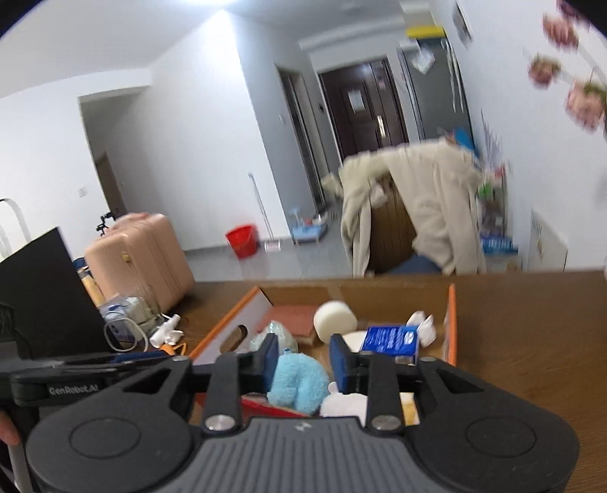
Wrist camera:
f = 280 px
Q: What's the 3D distance the spot at (421, 235) to the spot at (258, 212) (meters)? Just the number.
A: 2.30
Q: Distance of the spot at (515, 169) from the lens (meters)? Just the number.
A: 1.17
Q: Can you tell how far the spot at (421, 235) is from the camera (meters)? Just the number.
A: 0.93
Q: How far into the scene is the spot at (165, 101), counting from the camera (meters)? Just the number.
A: 2.59
Q: Looking at this photo, what's the depth of the spot at (251, 208) (meters)? Just the number.
A: 2.98
Q: Need depth of the spot at (80, 167) from the camera. I need it in meters. Just the number.
A: 1.97
Q: What is the depth value of the spot at (258, 212) (meters)? Just the number.
A: 2.98
